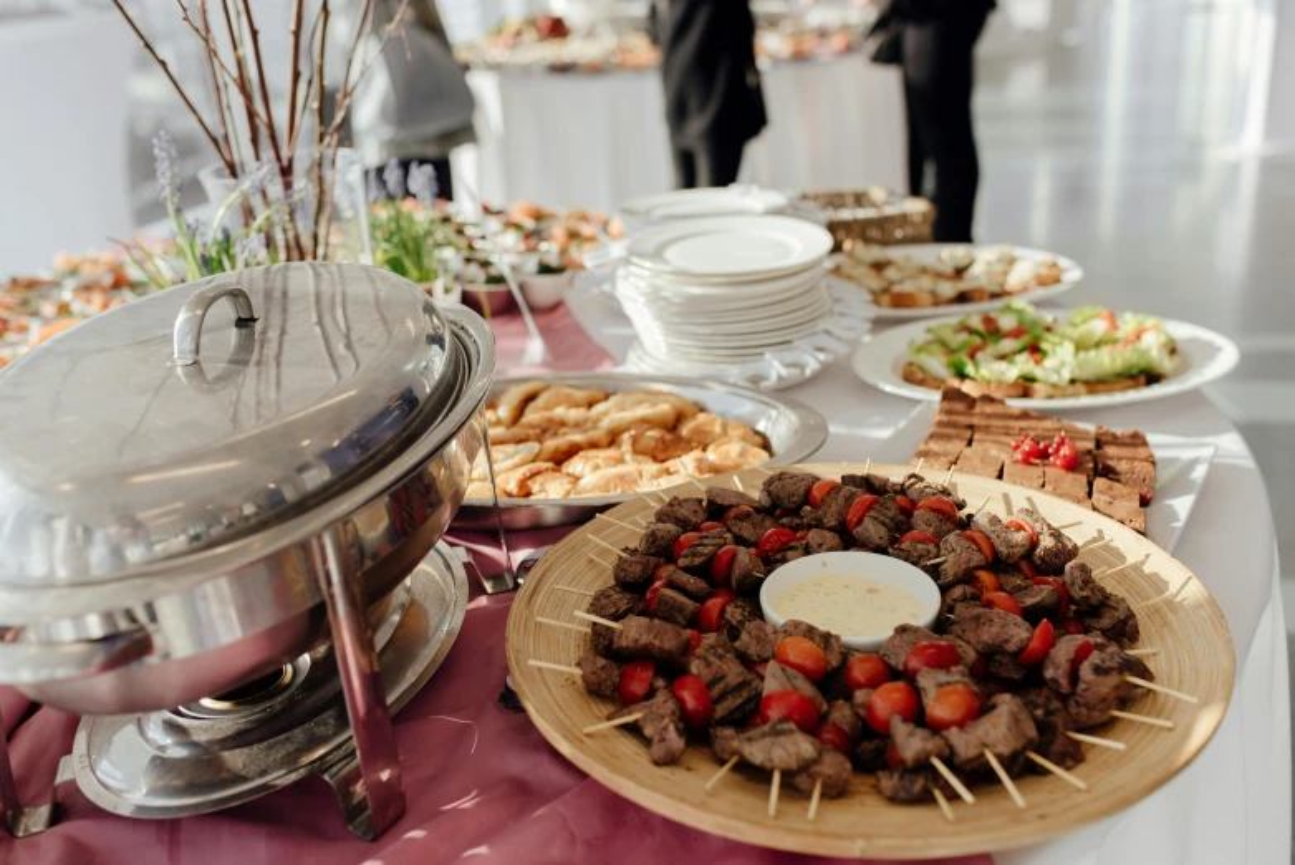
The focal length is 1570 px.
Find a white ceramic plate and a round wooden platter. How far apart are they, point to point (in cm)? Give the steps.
White ceramic plate: pixel (1184, 380), depth ≈ 128.1 cm
Round wooden platter: pixel (865, 807), depth ≈ 76.3 cm
Offset in the image plane ≈ 40.2 cm
Depth offset = 128.1 − 76.3 = 51.8 cm
Total distance = √(offset in the image plane² + depth offset²) = √(40.2² + 51.8²) = 65.6 cm
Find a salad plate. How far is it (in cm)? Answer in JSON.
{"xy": [1052, 362], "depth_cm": 132.9}
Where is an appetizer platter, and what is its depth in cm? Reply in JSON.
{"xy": [895, 716], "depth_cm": 79.2}
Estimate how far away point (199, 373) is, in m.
0.831
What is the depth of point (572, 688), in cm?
85.5
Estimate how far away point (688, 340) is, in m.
1.383
